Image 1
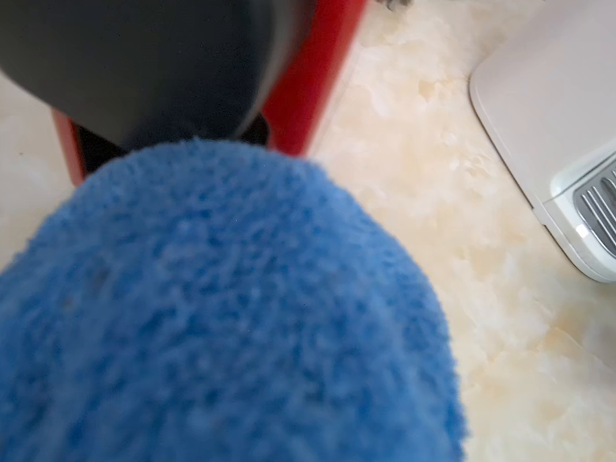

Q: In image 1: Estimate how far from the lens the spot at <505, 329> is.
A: Around 262 millimeters.
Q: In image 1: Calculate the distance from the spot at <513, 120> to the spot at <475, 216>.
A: Around 80 millimeters.
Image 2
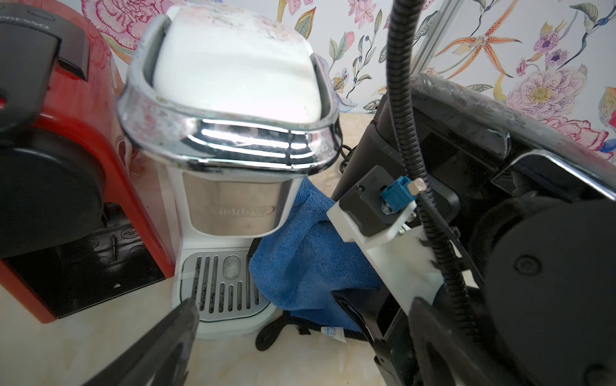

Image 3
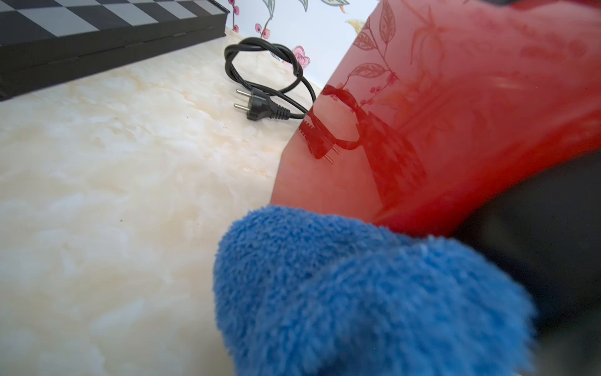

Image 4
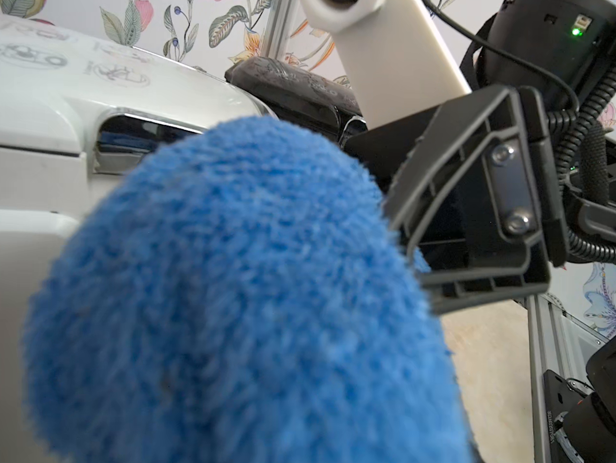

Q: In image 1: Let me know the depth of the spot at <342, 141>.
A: Around 268 millimeters.
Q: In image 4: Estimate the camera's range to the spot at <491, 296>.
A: Around 89 millimeters.
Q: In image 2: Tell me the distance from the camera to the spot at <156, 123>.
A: Around 73 millimeters.
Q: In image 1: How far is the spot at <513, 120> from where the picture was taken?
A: Around 298 millimeters.
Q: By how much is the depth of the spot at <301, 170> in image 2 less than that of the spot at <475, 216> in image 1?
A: 196 millimeters.
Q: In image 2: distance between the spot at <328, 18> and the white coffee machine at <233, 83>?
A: Around 556 millimeters.
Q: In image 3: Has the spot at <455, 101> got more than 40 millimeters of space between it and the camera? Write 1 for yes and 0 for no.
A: 1
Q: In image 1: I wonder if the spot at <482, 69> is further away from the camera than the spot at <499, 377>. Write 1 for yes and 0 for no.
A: 1
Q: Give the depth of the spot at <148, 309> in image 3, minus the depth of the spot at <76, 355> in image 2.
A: -58 millimeters.
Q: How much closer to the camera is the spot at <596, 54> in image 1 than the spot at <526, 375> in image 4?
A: 203 millimeters.
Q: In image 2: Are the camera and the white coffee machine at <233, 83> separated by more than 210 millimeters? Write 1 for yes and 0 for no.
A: 0
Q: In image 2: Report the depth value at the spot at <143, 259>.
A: Around 247 millimeters.
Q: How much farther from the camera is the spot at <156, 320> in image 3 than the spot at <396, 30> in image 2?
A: 57 millimeters.
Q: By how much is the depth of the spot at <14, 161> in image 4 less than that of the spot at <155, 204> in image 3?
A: 27 millimeters.
